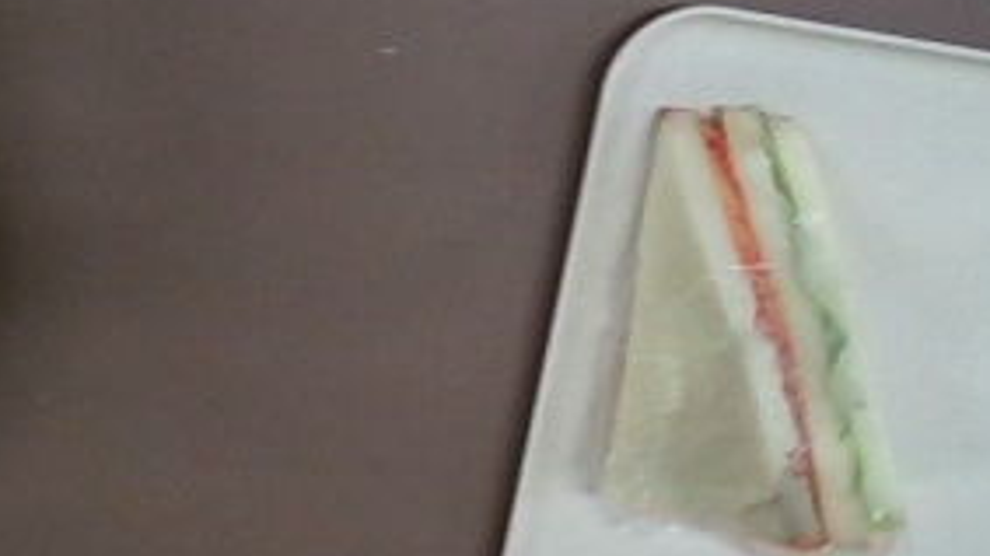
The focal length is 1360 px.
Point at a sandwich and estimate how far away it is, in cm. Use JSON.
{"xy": [746, 435], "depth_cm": 44.7}
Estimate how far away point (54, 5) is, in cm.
45.8
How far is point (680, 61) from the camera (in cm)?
45.8
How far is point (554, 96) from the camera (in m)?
0.465
